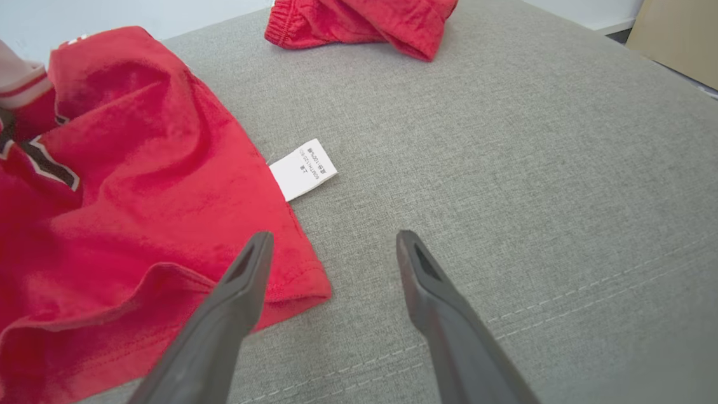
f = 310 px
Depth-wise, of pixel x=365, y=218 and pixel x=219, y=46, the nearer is pixel x=365, y=218.
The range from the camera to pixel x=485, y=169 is 163 millimetres.
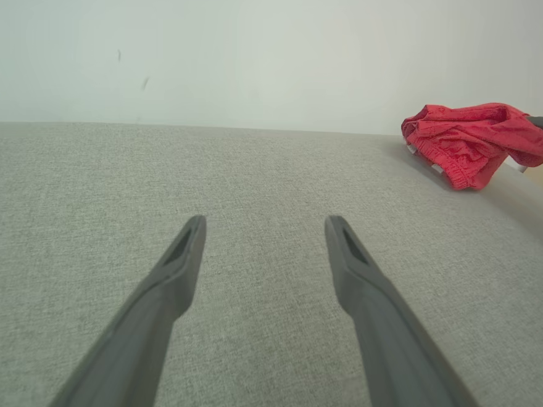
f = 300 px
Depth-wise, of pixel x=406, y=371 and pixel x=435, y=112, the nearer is pixel x=406, y=371.
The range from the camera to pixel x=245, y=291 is 173 millimetres.
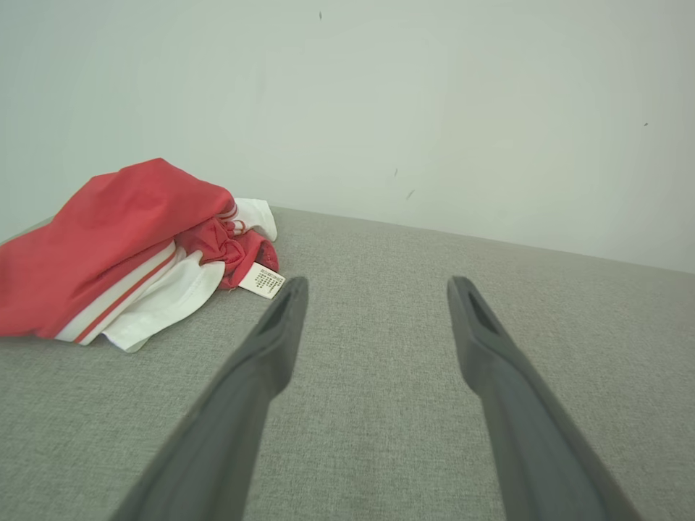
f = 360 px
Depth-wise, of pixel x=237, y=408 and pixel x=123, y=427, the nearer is pixel x=237, y=408.
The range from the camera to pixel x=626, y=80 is 504 millimetres.
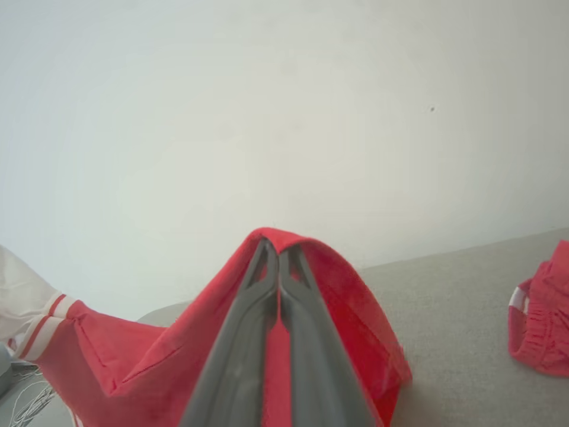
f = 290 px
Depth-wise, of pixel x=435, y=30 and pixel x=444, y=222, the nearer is pixel x=435, y=30.
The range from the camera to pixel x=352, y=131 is 558 millimetres.
